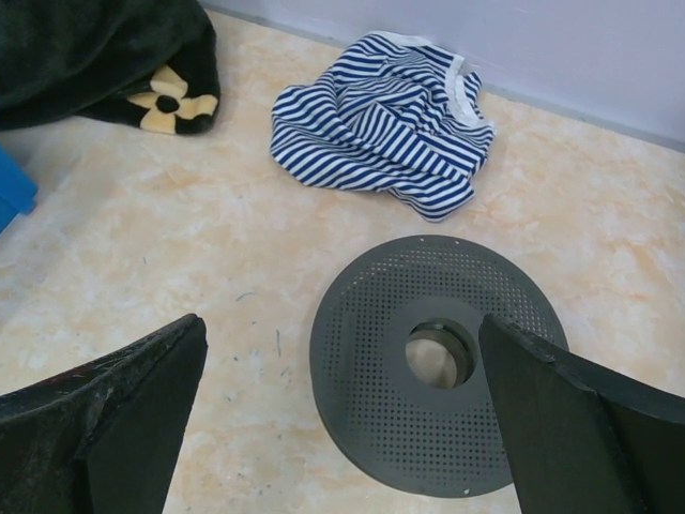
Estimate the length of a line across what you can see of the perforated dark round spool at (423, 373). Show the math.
True size ≈ 19.9 cm
Edges: (379, 480), (477, 245)
Apparent size = √((477 - 379)² + (480 - 245)²) = 255 px
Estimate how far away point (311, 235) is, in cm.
46.1
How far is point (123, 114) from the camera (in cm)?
50.1
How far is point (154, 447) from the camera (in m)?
0.110
